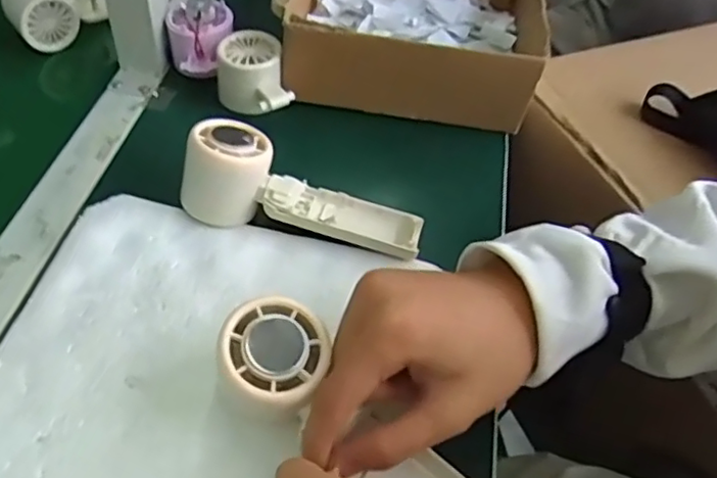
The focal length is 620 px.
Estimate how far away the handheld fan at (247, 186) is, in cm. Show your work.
Edge pixels: (182, 175), (422, 219)
Real size: about 17.0 cm
Apparent size = sqrt((422 - 182)^2 + (219 - 175)^2) = 244 px
Depth = focal length * real size / apparent size = 620 * 17.0 / 244 = 43.2 cm
